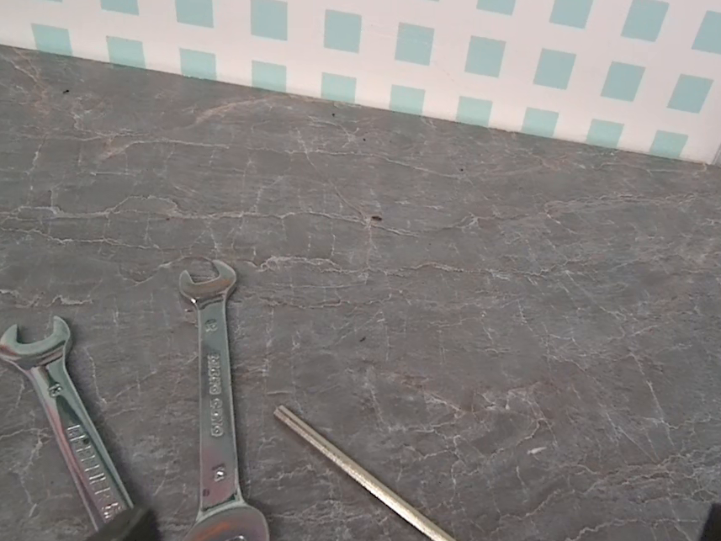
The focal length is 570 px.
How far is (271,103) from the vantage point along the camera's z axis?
435mm

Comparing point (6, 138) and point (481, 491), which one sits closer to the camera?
point (481, 491)

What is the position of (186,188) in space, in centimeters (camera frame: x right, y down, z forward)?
(-10.1, -4.7, 35.1)

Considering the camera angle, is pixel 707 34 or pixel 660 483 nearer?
pixel 660 483

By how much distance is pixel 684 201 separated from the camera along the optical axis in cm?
39.1

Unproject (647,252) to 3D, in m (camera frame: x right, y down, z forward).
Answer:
(0.185, -0.011, 0.343)

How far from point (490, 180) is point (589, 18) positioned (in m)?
0.16

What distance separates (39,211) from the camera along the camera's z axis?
325mm

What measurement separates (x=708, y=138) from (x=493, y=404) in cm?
37.1

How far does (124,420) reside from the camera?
9.44 inches

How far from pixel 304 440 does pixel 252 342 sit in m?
0.05

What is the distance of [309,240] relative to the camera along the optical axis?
1.070 feet

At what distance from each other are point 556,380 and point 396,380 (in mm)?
77

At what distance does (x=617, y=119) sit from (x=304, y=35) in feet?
0.92

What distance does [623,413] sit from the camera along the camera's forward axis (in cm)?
25.5

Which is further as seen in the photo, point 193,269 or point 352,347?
point 193,269

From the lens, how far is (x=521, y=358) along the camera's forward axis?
275mm

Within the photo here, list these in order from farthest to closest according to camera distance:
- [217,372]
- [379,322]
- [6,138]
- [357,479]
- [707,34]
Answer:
1. [707,34]
2. [6,138]
3. [379,322]
4. [217,372]
5. [357,479]

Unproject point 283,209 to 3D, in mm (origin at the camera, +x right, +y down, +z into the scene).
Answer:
(-44, -35, 345)

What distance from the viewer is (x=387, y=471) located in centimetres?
22.9

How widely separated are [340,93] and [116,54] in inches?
7.50

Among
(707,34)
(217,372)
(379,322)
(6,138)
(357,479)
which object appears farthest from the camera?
(707,34)

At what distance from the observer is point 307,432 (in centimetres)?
23.6
